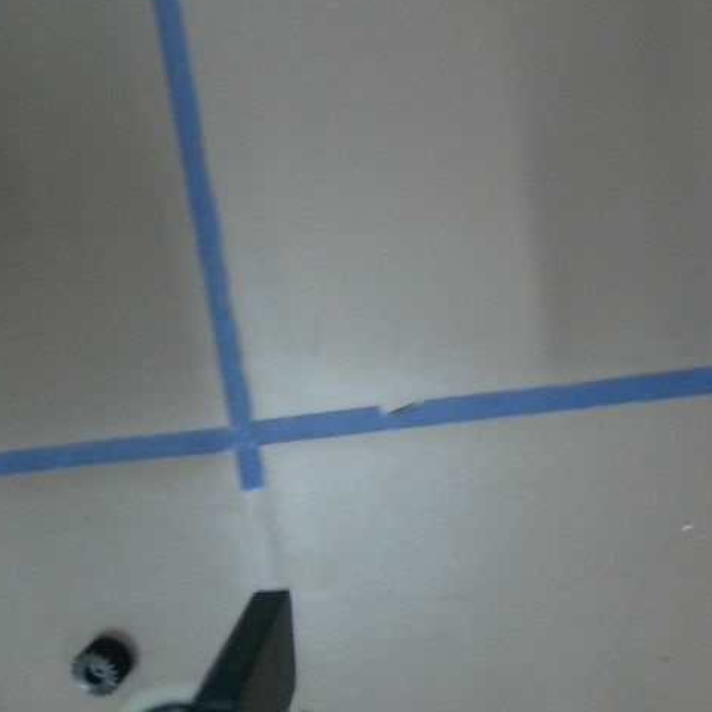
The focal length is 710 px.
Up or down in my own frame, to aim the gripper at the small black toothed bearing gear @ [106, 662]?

down

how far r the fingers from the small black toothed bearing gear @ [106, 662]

~220 mm

